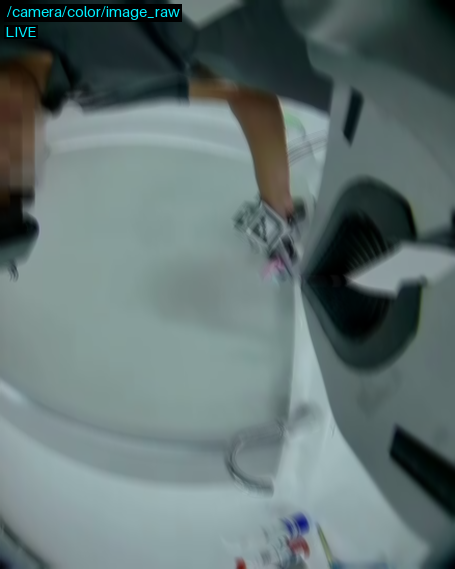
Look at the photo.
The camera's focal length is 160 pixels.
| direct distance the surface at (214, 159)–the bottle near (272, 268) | 34 inches. |
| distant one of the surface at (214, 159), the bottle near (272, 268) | The surface at (214, 159). |
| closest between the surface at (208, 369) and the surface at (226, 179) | The surface at (208, 369). |
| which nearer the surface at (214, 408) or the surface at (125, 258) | The surface at (214, 408). |
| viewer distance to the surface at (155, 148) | 30 inches. |
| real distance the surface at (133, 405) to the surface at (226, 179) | 44 inches. |
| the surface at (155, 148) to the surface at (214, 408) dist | 55 inches. |
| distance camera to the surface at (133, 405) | 17 inches. |
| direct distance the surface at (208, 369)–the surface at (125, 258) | 21 inches. |
